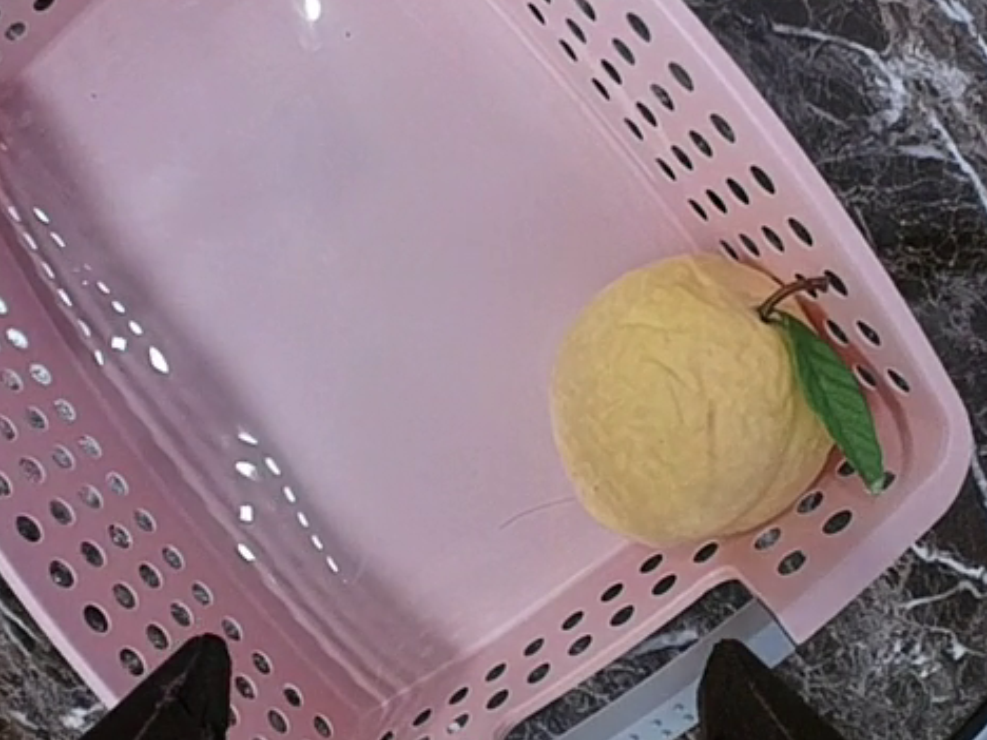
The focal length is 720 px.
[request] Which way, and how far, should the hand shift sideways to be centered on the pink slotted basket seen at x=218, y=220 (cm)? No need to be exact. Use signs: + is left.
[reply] 8
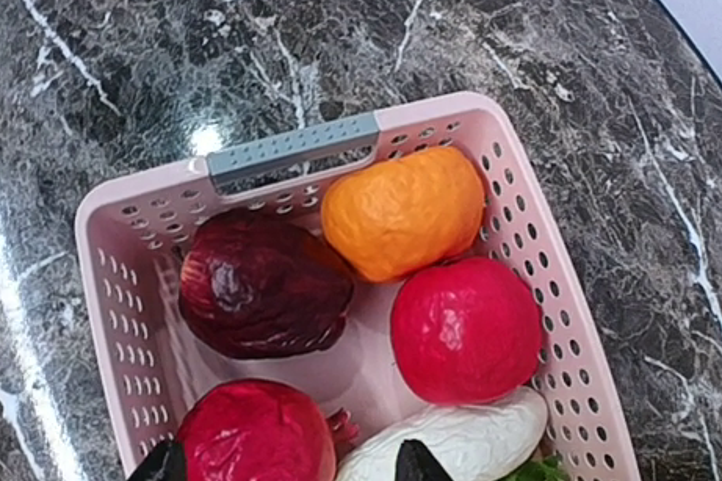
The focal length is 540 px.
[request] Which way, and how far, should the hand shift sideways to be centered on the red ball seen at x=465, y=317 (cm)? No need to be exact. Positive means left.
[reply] -8
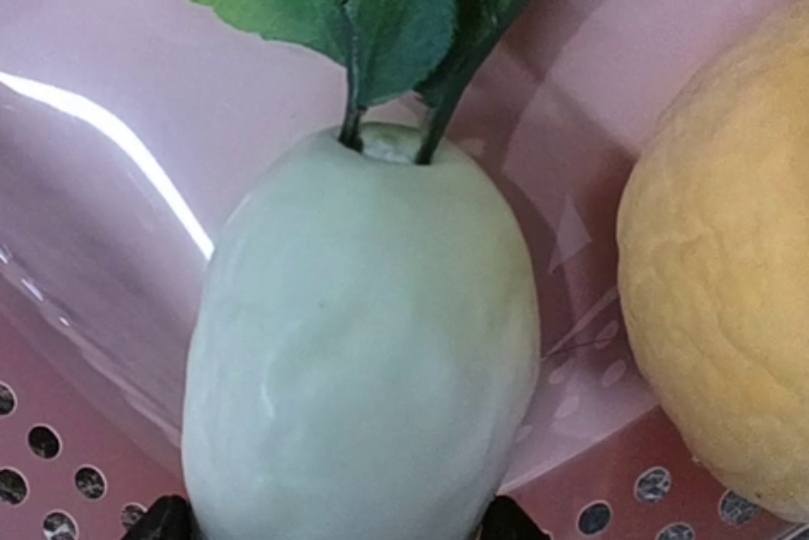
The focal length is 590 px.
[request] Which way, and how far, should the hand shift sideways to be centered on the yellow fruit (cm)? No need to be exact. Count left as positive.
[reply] -5
